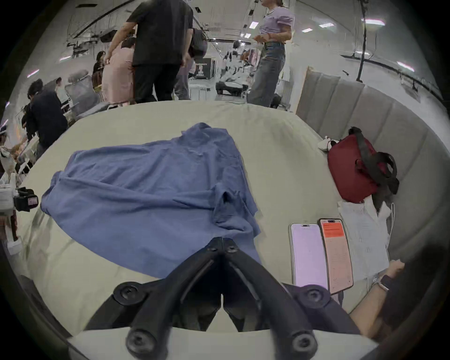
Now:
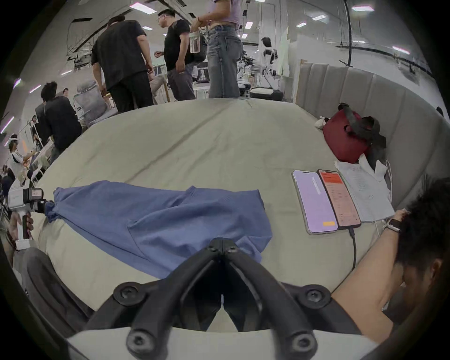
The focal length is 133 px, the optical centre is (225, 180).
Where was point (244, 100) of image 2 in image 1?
[240, 106]
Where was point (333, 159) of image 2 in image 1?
[336, 198]
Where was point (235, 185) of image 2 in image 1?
hidden
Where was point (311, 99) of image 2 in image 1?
[315, 112]
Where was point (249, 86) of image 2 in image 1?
[246, 87]
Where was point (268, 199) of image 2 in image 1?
hidden
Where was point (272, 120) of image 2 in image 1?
[271, 138]
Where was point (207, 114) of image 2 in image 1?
[194, 124]
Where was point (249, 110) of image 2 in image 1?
[245, 122]
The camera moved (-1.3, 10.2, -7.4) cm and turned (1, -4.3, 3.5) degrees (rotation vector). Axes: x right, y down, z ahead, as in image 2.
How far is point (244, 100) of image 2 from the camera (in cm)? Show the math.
Same point in image 1: (240, 106)
Lens distortion: too large to triangulate
Estimated depth ≈ 79.5 cm
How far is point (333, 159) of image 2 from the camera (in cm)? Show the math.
Same point in image 1: (336, 198)
Lens distortion: too large to triangulate
Estimated depth ≈ 33.1 cm
